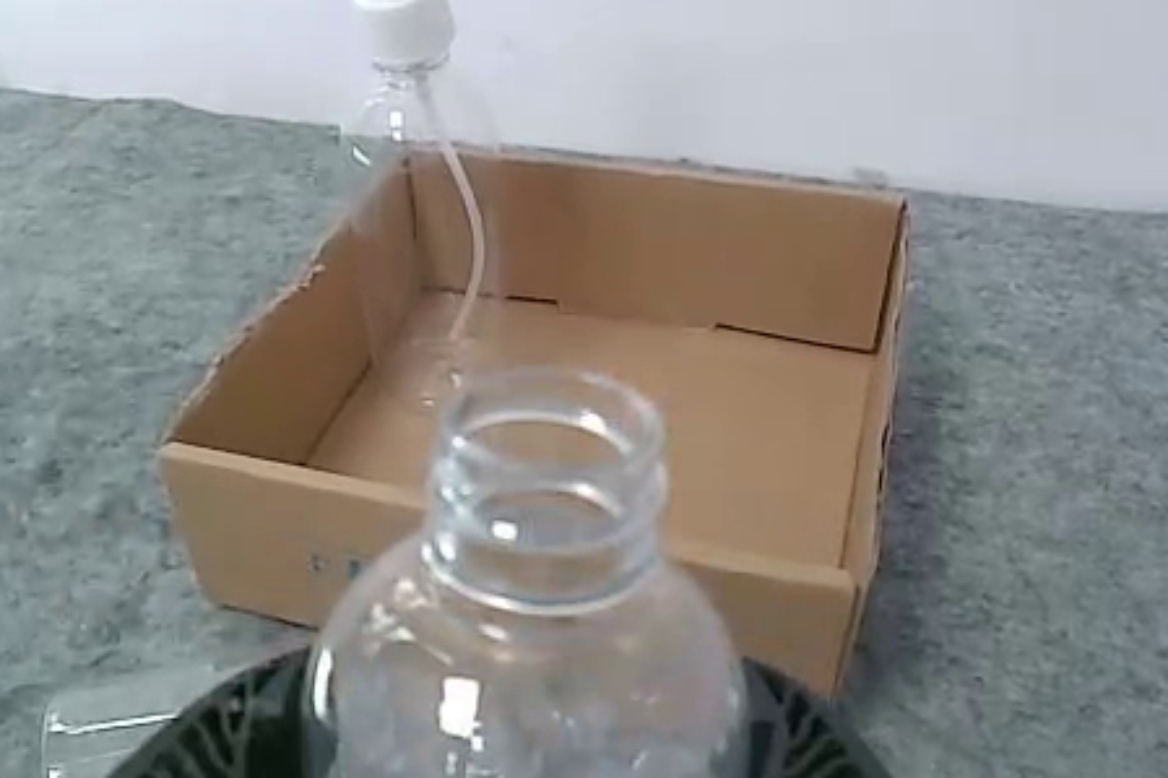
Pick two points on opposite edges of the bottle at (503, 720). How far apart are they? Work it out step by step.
True size ≈ 4.3 cm
Opposite edges: (308, 720), (745, 720)
Size in the image = 745 - 308 = 437 px
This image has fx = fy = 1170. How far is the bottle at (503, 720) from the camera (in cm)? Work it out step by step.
Depth = focal length * true size / size in the image = 1170 * 4.3 / 437 = 11.5 cm
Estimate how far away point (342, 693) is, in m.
0.12
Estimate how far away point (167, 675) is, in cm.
29.5
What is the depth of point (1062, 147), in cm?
42.1
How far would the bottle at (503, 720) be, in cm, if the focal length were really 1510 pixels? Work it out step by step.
Depth = focal length * true size / size in the image = 1510 * 4.3 / 437 = 14.9 cm
